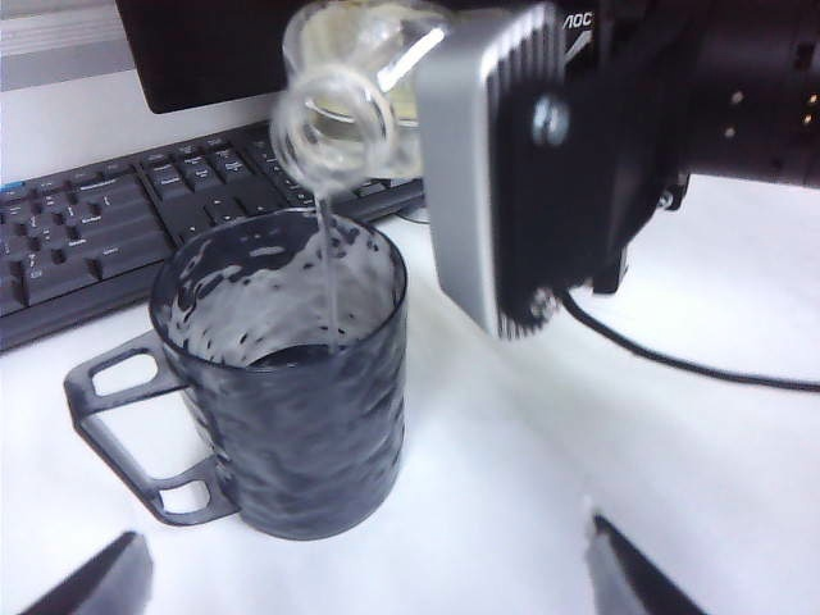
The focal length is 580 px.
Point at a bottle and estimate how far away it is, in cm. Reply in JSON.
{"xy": [360, 109], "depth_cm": 14.9}
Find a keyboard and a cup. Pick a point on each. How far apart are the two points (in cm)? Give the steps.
Keyboard: at (90, 233), depth ≈ 31.3 cm
Cup: at (300, 422), depth ≈ 17.2 cm
Gap in the image plane ≈ 15.9 cm
Depth gap = 31.3 - 17.2 = 14.1 cm
Straight-line distance = √(gap in the image plane² + depth gap²) = √(15.9² + 14.1²) = 21.3 cm
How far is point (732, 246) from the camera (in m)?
0.352
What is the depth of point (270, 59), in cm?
30.4
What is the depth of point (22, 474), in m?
0.234
